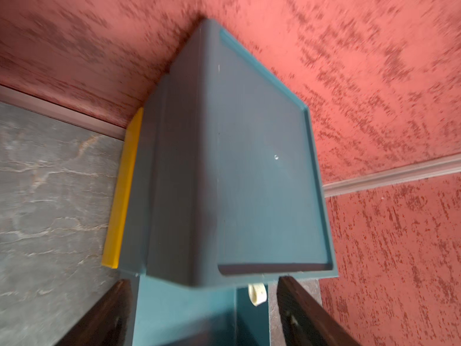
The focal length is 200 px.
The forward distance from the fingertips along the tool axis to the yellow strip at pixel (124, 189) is 0.158 m.
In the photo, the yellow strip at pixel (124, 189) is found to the left of the gripper.
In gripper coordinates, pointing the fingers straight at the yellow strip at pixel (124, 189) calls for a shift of 0.104 m to the left and 0.042 m down.
